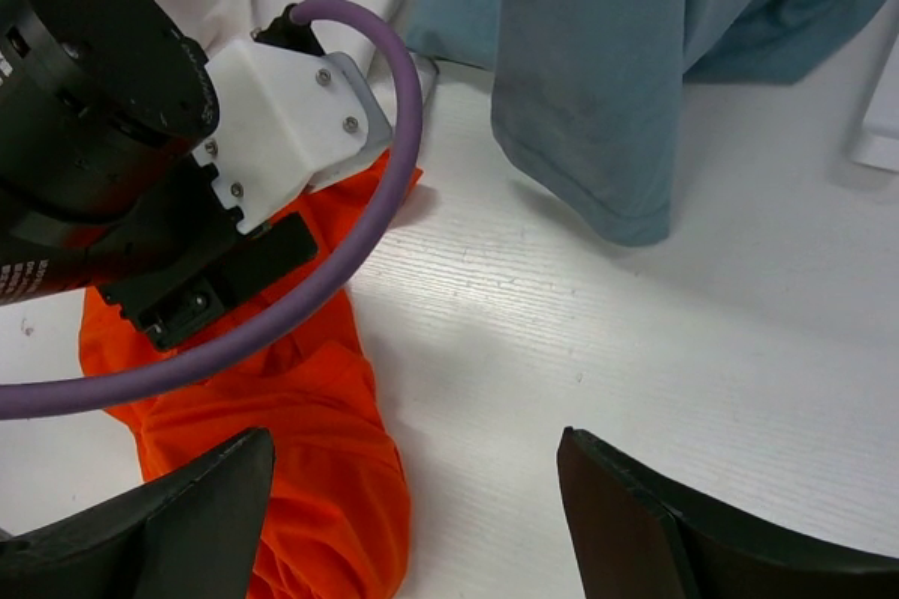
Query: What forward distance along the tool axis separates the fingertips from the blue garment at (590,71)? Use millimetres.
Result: Estimated 160 millimetres.
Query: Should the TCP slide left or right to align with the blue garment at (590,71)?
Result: Easy: right.
